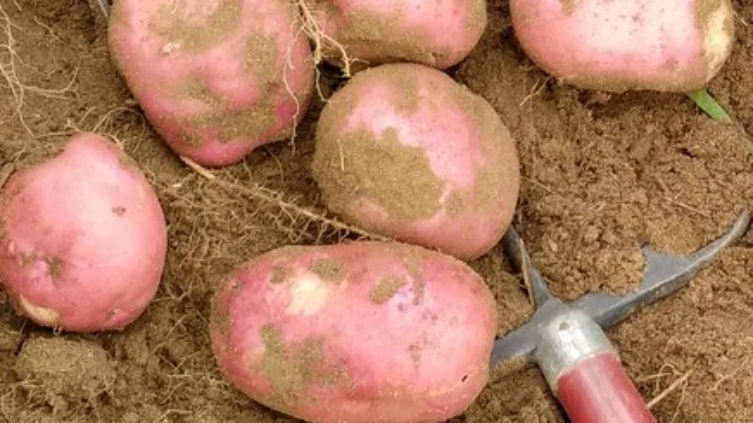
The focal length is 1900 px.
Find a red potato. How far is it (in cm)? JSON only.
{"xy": [356, 332], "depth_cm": 65.3}
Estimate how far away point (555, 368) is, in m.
0.699
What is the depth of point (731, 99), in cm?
76.2
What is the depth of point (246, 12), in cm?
68.2
